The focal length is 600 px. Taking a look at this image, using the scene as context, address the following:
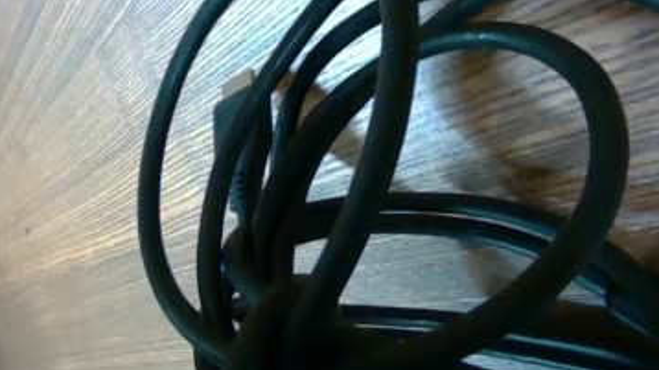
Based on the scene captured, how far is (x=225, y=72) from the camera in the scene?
0.743 feet

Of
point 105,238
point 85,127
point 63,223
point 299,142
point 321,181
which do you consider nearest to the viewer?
point 299,142

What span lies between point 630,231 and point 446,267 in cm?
5.3

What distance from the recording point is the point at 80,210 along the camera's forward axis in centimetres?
36.7

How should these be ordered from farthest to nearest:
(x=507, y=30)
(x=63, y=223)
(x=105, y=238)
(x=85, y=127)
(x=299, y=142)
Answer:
1. (x=63, y=223)
2. (x=105, y=238)
3. (x=85, y=127)
4. (x=299, y=142)
5. (x=507, y=30)

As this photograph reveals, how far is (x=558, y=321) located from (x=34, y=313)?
501mm

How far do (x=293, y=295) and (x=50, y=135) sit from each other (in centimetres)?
31.9

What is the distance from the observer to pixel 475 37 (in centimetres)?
13.9

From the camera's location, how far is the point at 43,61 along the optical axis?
1.099 feet

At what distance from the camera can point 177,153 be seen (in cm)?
26.6

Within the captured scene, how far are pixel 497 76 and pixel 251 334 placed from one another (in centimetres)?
9.7

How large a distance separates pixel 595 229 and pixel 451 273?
8.6 cm

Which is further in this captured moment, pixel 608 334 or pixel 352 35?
pixel 352 35

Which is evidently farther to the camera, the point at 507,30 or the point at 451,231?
the point at 451,231

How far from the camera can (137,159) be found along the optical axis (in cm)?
29.3

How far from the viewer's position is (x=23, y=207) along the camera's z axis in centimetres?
44.7

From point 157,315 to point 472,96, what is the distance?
9.39 inches

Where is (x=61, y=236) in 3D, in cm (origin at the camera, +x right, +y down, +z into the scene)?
(-19.1, 3.7, 40.3)

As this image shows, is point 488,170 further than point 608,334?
Yes

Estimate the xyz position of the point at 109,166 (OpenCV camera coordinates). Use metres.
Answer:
(-0.122, -0.010, 0.317)

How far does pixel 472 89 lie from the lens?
0.162 metres

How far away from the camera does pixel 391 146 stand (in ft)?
0.287

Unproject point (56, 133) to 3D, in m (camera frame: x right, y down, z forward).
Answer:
(-0.171, -0.033, 0.354)
